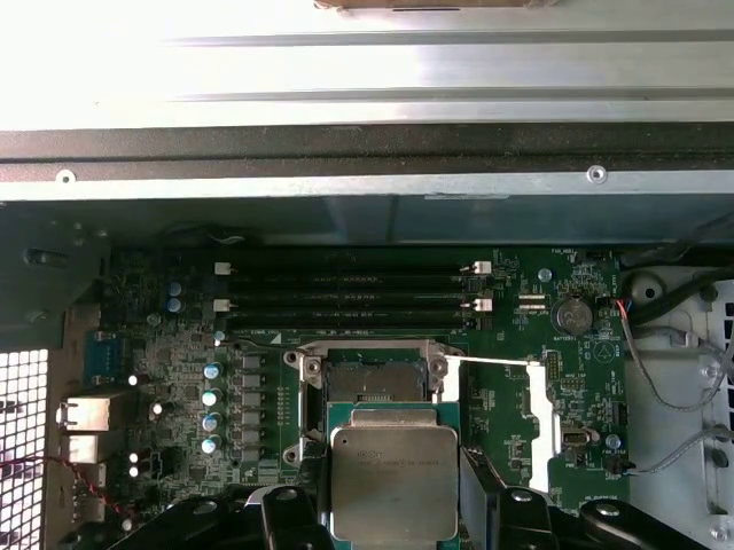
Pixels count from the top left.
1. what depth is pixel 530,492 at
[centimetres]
about 10.9 cm
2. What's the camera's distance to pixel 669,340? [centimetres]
about 27.5 cm
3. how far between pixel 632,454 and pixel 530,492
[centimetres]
about 20.4 cm
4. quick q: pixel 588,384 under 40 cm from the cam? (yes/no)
yes
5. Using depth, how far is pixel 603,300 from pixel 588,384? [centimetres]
about 4.9 cm
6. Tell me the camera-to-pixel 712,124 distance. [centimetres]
about 11.5 cm
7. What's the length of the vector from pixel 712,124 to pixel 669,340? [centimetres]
about 20.3 cm
